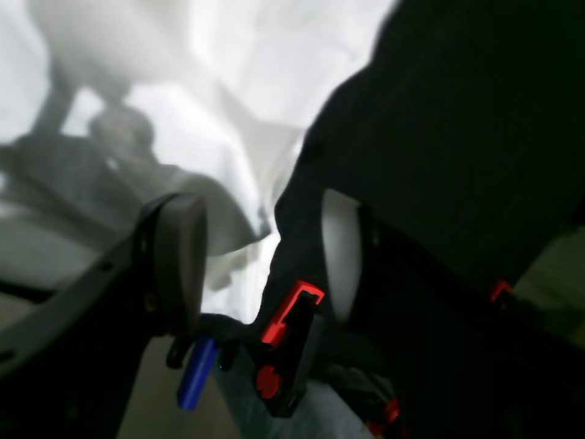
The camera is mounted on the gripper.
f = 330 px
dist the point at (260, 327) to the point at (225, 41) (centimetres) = 19.5
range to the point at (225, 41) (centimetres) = 14.9
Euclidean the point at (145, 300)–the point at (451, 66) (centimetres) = 26.1
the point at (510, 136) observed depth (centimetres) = 34.7
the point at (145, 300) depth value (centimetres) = 8.1
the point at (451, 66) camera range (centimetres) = 25.0
